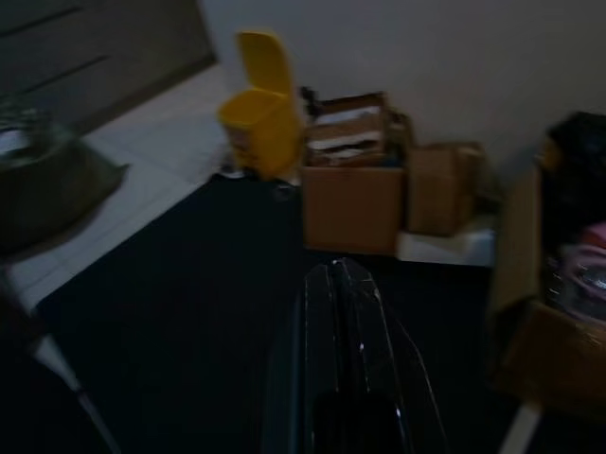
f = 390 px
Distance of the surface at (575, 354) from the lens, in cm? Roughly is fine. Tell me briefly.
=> Relative to the camera, the surface at (575, 354) sits at a depth of 60 centimeters.
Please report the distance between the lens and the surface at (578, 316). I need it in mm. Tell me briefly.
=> The surface at (578, 316) sits 577 millimeters from the camera.
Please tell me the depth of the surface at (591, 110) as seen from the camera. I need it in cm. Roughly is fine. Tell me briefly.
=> The surface at (591, 110) is at a depth of 81 centimeters.
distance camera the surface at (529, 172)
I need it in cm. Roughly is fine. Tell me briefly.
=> The estimated depth of the surface at (529, 172) from the camera is 79 centimeters.
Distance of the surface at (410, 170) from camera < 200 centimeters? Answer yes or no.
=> Yes.
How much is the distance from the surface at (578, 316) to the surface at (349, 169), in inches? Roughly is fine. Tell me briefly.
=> A string stretched from the surface at (578, 316) to the surface at (349, 169) would measure 21 inches.
